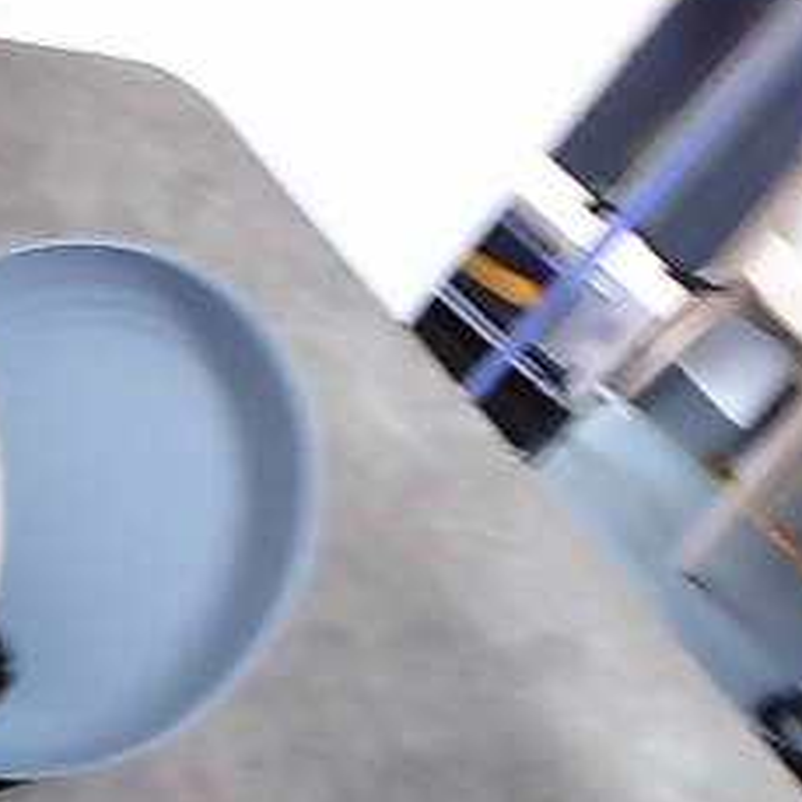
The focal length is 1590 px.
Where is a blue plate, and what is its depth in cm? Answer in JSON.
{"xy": [159, 471], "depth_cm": 57.8}
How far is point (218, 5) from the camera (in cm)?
112.6
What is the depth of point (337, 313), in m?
1.04
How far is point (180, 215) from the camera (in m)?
1.00
